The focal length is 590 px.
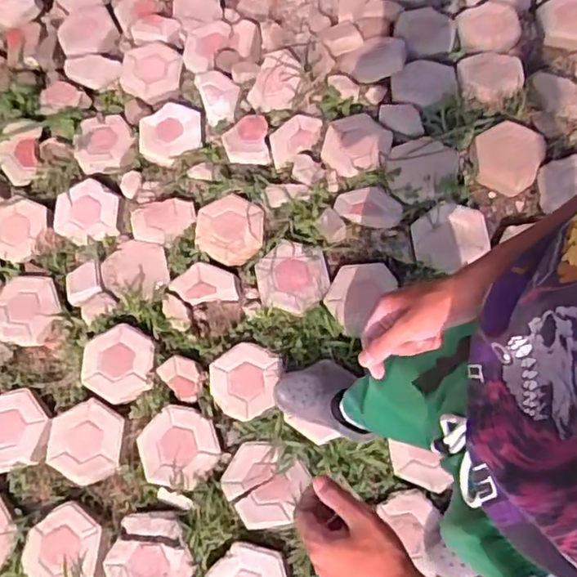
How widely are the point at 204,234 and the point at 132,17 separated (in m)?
0.915

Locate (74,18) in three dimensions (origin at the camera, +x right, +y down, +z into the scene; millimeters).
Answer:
(-753, -952, 2092)

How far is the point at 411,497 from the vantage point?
4.691 feet

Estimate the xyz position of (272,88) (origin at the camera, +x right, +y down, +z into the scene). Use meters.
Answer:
(-0.050, -0.631, 1.875)

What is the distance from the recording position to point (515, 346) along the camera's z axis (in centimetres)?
43.2

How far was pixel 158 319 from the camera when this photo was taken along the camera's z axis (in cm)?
167.3

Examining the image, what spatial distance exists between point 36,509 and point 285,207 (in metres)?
1.046

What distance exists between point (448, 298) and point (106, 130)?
5.356 feet

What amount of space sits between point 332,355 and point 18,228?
3.358ft

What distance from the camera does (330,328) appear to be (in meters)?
1.629

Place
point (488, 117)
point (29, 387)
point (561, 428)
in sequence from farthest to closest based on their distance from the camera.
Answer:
point (488, 117) > point (29, 387) > point (561, 428)

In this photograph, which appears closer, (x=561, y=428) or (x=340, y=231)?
(x=561, y=428)

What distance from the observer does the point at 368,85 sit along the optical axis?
1885 mm

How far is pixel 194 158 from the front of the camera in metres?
1.860

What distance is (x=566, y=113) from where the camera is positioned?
1.783 metres

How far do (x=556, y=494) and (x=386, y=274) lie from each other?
4.328 feet

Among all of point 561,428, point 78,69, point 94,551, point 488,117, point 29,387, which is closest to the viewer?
point 561,428

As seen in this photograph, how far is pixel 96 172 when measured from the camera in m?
1.898

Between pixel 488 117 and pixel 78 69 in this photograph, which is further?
pixel 78 69

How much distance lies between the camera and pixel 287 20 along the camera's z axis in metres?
2.032

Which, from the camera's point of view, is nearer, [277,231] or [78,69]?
[277,231]

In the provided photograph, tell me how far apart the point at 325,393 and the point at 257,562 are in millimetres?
429

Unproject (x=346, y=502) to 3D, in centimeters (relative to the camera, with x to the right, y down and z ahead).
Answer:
(5.2, 19.1, 53.2)
